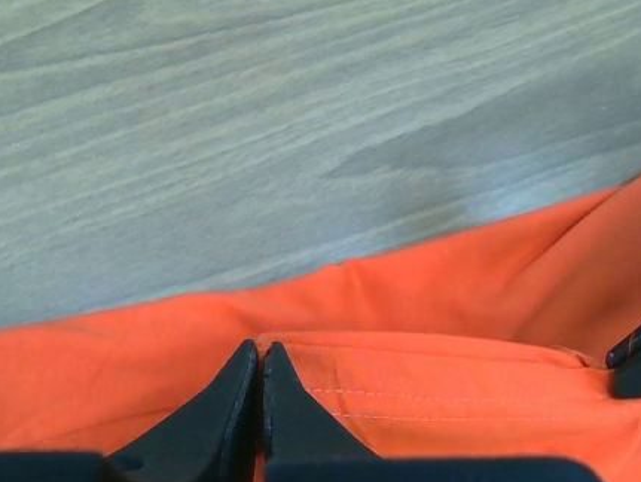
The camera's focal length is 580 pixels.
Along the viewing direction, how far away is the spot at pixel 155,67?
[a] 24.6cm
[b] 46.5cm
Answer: [a]
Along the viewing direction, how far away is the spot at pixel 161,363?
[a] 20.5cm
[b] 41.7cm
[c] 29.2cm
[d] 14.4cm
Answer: [a]
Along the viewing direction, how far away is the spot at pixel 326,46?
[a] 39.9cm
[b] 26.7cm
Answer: [b]
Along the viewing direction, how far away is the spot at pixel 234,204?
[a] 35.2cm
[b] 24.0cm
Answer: [b]
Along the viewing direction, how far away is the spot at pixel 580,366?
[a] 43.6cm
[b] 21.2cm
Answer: [b]
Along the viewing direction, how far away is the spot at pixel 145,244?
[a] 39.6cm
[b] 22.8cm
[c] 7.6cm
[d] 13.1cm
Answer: [b]
